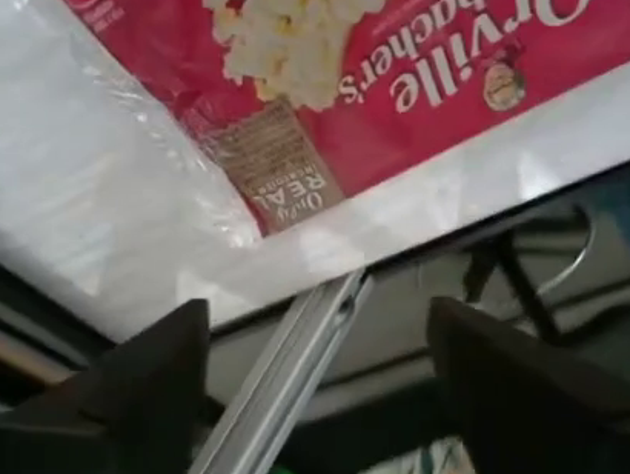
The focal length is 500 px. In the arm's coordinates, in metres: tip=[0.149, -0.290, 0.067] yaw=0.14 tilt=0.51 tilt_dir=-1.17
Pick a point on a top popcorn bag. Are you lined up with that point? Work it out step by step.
Top popcorn bag: at (332, 62)
Where the gripper would land: (278, 164)
Offset right in the picture ~ 0.014 m
Offset up in the picture ~ 0.030 m
Picture right, in the arm's axes = (cos(yaw), sin(yaw)) = (cos(0.14), sin(0.14)) = (0.990, 0.140)
Picture up, in the arm's axes = (-sin(yaw), cos(yaw)) = (-0.140, 0.990)
Move = offset right * picture right + offset up * picture up = 0.014 * (0.990, 0.140) + 0.030 * (-0.140, 0.990) = (0.010, 0.032) m
Target = tip + move = (0.149, -0.290) + (0.010, 0.032) = (0.159, -0.258) m
Distance to move = sqrt(0.010**2 + 0.032**2) = 0.034 m
Lined up (within 0.02 m)? 0.034 >= 0.02, so no
